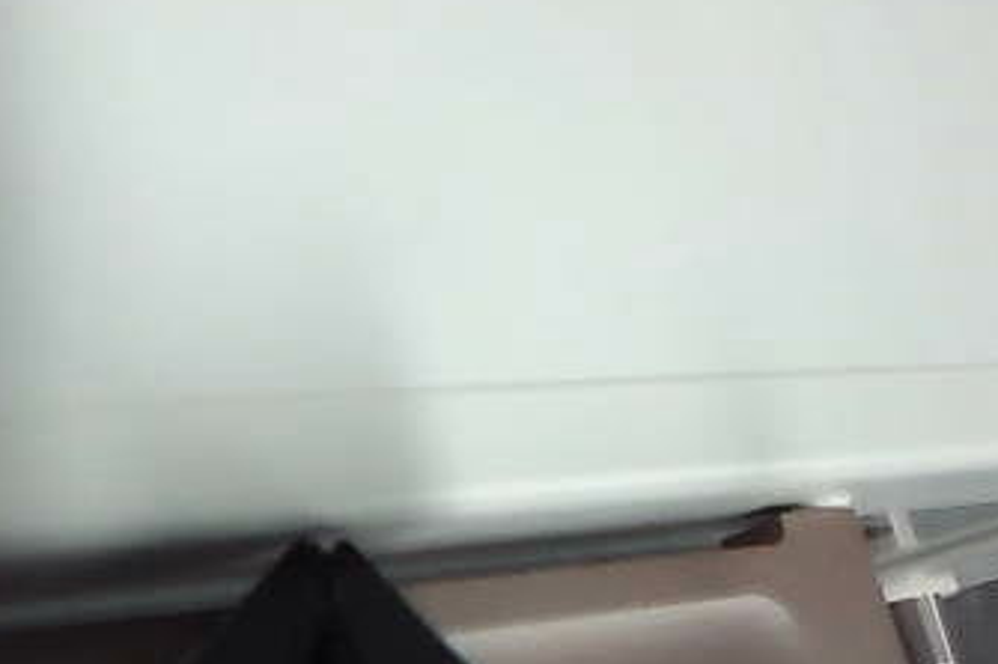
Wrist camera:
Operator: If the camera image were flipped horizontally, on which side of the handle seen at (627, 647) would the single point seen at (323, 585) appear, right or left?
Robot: right
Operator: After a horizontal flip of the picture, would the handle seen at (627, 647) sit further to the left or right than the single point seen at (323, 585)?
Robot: left
